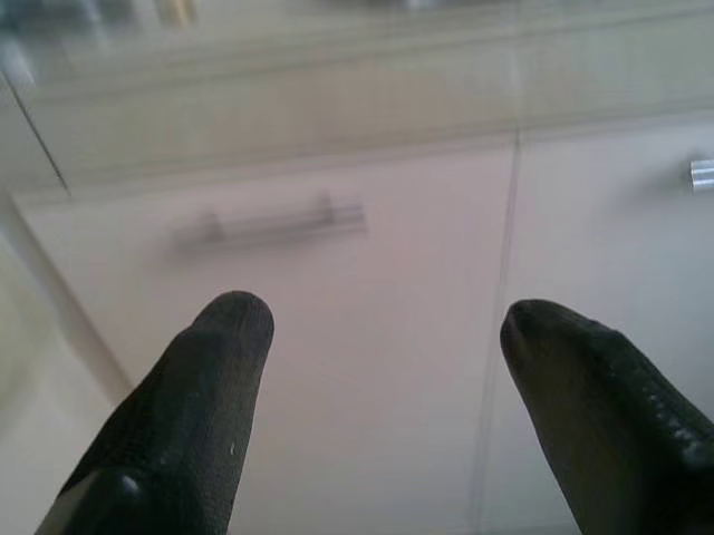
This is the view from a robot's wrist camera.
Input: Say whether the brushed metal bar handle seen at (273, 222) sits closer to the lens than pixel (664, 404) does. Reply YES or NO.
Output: NO.
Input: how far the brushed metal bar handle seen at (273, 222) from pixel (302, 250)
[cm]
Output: 3.6
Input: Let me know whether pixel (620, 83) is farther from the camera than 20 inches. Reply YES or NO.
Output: NO.
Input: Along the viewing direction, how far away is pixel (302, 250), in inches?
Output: 15.3
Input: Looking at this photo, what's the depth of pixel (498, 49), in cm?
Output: 29.7
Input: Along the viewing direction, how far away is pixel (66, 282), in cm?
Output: 40.5
